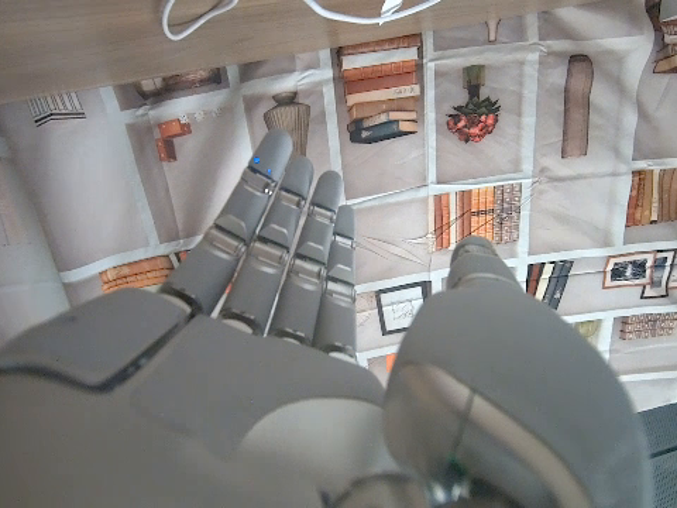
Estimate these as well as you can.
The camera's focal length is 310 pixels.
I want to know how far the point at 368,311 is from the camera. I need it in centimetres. 63.1 centimetres
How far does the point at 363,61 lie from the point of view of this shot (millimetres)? 519 millimetres
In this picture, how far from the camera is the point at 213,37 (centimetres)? 37.2 centimetres
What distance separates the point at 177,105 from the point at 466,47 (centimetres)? 47.8 centimetres
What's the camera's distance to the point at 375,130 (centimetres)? 54.9 centimetres
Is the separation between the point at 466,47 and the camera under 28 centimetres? No
